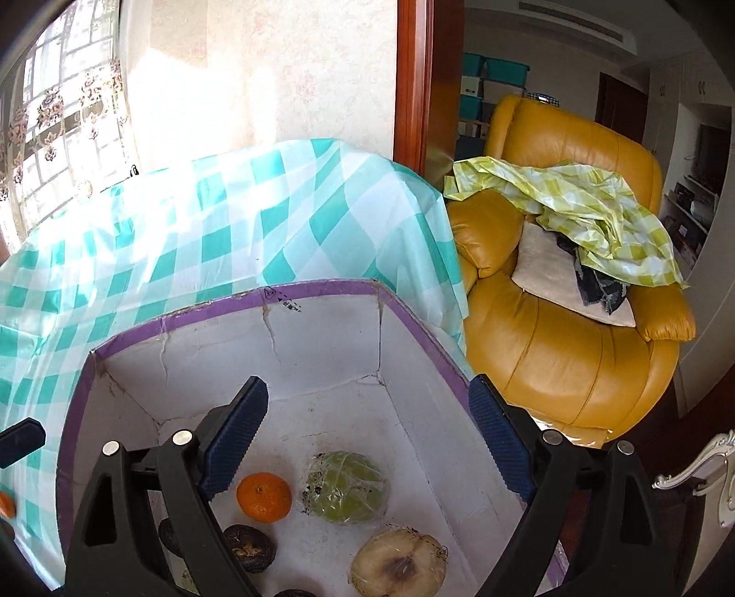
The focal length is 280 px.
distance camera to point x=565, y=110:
0.760 m
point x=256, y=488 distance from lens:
0.160 m
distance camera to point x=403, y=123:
0.505 m
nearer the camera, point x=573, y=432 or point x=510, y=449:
point x=510, y=449
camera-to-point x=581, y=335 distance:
0.588 m
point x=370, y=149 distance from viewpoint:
0.601 m
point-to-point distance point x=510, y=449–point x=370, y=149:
0.674 m
